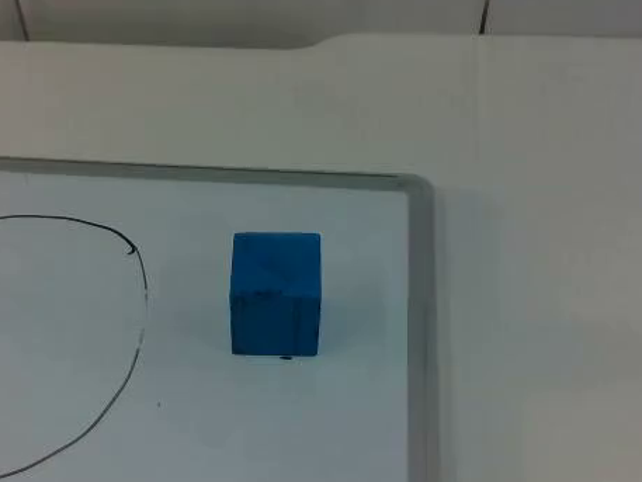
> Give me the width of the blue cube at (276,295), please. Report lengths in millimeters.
49 mm
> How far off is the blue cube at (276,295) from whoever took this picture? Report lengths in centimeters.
45.4 cm
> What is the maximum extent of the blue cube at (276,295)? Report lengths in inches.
2.8 in
